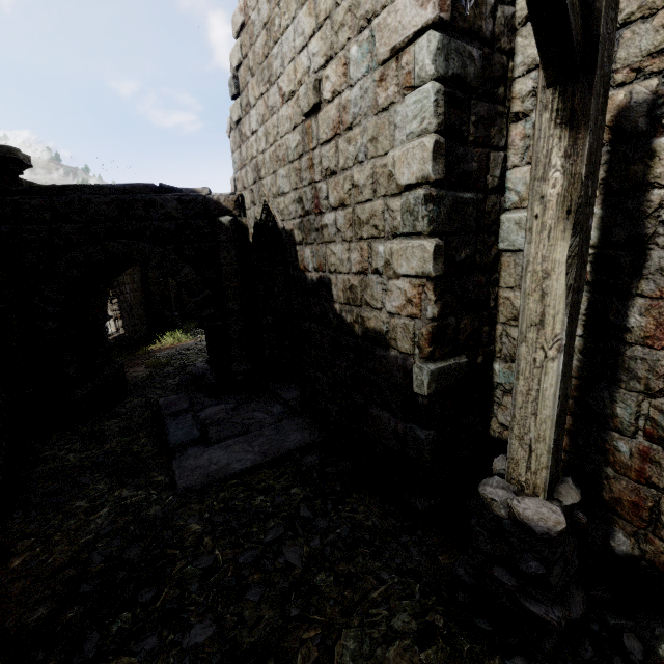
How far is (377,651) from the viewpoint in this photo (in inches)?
97.2

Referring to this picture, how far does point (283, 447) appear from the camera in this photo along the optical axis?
523 centimetres

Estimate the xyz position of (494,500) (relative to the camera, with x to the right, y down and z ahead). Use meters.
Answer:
(1.23, 1.27, 2.51)

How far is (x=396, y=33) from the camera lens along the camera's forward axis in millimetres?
2965

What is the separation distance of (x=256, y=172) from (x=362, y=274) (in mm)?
3814

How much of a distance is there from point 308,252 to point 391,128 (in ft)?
7.40

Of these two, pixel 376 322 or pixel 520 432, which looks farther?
pixel 376 322

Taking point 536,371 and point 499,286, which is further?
point 499,286

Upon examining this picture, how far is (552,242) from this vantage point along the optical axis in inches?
80.5

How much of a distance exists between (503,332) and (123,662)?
4.53 m

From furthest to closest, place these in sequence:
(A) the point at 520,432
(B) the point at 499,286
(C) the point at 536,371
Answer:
(B) the point at 499,286
(A) the point at 520,432
(C) the point at 536,371

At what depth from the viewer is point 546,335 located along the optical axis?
7.11 feet

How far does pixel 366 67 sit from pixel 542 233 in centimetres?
269

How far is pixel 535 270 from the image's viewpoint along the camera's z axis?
2143 millimetres

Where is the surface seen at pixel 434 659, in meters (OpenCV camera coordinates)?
(0.74, 2.38, 2.41)

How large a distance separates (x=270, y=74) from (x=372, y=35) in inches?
106

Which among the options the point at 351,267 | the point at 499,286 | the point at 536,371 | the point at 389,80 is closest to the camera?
the point at 536,371

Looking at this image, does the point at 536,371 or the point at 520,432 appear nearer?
the point at 536,371

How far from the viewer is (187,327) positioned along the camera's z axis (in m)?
21.7

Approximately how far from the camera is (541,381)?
2.24m

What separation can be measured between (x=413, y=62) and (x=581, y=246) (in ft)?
7.27

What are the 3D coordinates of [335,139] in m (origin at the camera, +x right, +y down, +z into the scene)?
(0.04, -2.37, 4.09)

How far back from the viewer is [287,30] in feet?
15.1
